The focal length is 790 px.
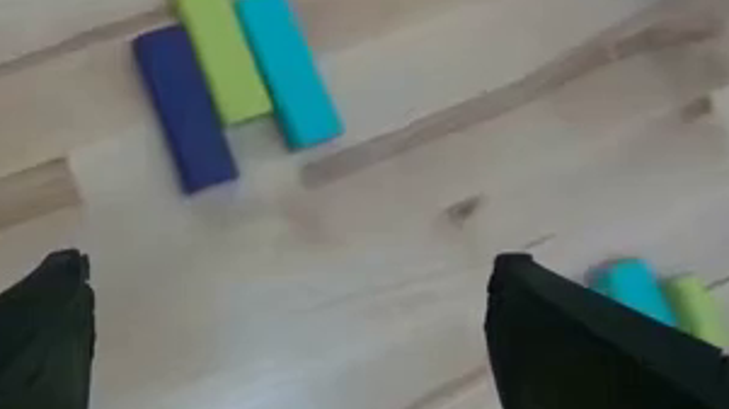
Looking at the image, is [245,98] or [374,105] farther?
[374,105]

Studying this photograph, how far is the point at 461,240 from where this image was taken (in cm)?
38.6

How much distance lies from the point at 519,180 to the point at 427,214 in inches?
2.02

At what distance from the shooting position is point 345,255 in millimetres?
367

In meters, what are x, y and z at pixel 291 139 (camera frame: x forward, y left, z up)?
(0.357, 0.034, 0.030)

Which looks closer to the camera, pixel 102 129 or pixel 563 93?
pixel 102 129

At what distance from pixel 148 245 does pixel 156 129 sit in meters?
0.05

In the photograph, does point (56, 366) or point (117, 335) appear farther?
point (117, 335)

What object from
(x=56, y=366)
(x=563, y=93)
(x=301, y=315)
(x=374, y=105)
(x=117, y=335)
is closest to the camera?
(x=56, y=366)

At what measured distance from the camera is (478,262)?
0.39m

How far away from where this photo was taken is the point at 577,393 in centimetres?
8.9

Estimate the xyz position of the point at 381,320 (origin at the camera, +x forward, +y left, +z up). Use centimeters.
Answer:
(36.7, -0.6, -5.2)

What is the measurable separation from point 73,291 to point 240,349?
0.864 feet

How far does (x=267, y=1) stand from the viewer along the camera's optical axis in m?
0.36

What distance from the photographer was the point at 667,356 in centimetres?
8.2

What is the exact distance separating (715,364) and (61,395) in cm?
6.6

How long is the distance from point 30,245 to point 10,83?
7.4 centimetres

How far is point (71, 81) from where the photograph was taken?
33.9 cm

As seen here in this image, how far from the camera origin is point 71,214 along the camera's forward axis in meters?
0.33

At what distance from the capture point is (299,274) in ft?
1.18

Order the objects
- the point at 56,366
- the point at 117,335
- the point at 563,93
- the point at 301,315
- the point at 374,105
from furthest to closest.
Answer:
the point at 563,93, the point at 374,105, the point at 301,315, the point at 117,335, the point at 56,366

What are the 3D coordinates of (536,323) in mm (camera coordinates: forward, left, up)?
(96, -19, -13)
